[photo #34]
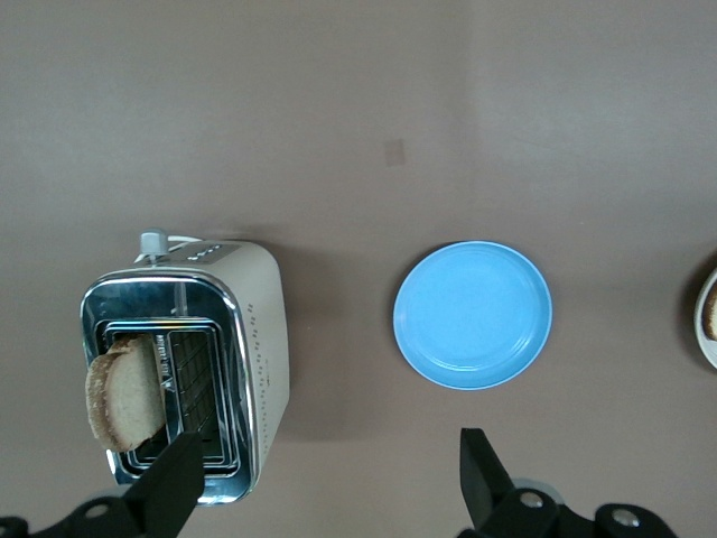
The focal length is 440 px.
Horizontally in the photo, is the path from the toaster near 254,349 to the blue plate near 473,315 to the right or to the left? Right.
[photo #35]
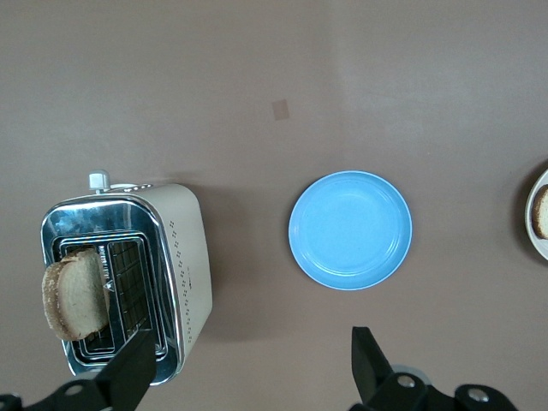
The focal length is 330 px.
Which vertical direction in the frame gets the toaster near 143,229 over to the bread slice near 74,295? Down.
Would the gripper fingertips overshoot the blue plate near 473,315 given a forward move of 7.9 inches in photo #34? No.
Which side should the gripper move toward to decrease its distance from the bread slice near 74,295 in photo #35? Left.
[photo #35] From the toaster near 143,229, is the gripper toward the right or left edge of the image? Right.
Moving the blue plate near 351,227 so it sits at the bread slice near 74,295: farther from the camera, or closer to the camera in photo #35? Closer.
